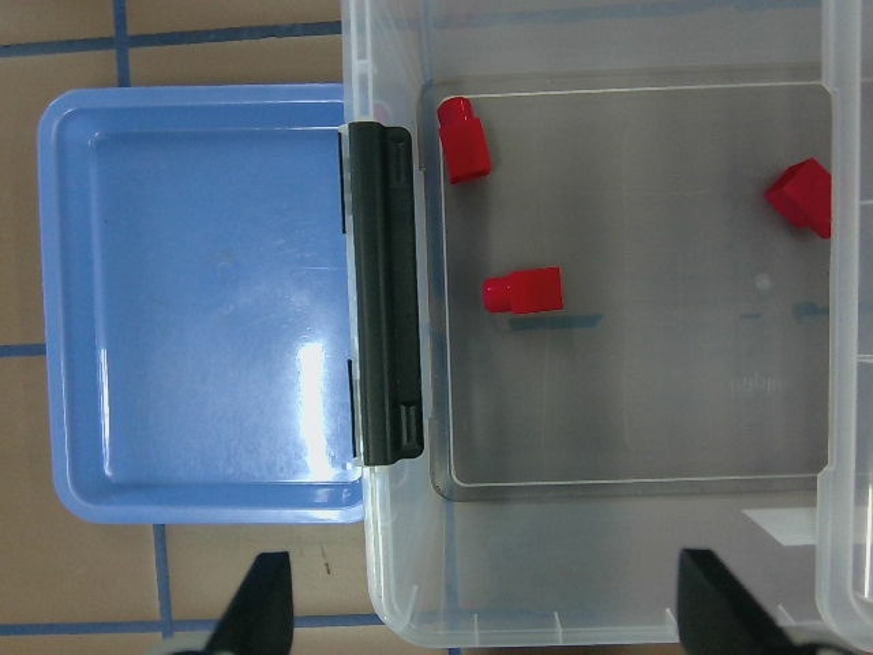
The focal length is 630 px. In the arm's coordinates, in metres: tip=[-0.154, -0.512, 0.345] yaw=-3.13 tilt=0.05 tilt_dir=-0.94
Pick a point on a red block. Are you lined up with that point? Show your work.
Red block: pixel (523, 292)
Where the gripper would land: (469, 375)
Offset right in the picture ~ 0.040 m
Offset up in the picture ~ 0.067 m
Picture right, in the arm's axes = (cos(yaw), sin(yaw)) = (cos(-3.13), sin(-3.13)) = (-1.000, -0.012)
Picture up, in the arm's axes = (-sin(yaw), cos(yaw)) = (0.012, -1.000)
Move = offset right * picture right + offset up * picture up = 0.040 * (-1.000, -0.012) + 0.067 * (0.012, -1.000) = (-0.039, -0.067) m
New position = tip + move = (-0.154, -0.512) + (-0.039, -0.067) = (-0.193, -0.579) m
Distance to move = sqrt((-0.039)**2 + (-0.067)**2) = 0.078 m
Lined up (within 0.02 m)? 0.078 >= 0.02, so no
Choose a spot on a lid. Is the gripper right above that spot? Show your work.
Lid: pixel (195, 239)
Where the gripper would land: (469, 375)
Offset right in the picture ~ -0.219 m
Offset up in the picture ~ 0.111 m
Picture right, in the arm's axes = (cos(yaw), sin(yaw)) = (cos(-3.13), sin(-3.13)) = (-1.000, -0.012)
Picture up, in the arm's axes = (-sin(yaw), cos(yaw)) = (0.012, -1.000)
Move = offset right * picture right + offset up * picture up = -0.219 * (-1.000, -0.012) + 0.111 * (0.012, -1.000) = (0.220, -0.108) m
New position = tip + move = (-0.154, -0.512) + (0.220, -0.108) = (0.066, -0.620) m
Distance to move = sqrt(0.220**2 + (-0.108)**2) = 0.245 m
Lined up (within 0.02 m)? 0.245 >= 0.02, so no
